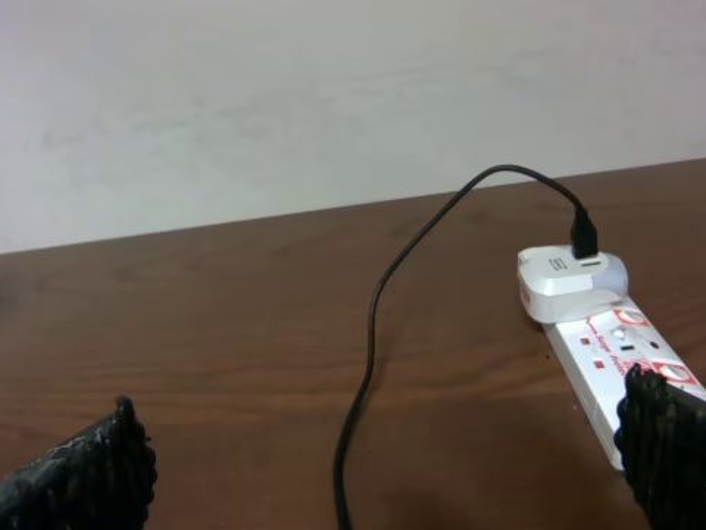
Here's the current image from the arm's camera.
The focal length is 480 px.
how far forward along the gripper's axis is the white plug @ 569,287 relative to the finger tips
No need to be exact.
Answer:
8 inches
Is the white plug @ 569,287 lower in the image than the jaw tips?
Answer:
No
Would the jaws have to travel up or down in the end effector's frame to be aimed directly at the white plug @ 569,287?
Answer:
Down
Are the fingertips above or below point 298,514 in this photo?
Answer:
Above
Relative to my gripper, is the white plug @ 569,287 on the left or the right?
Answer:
Right
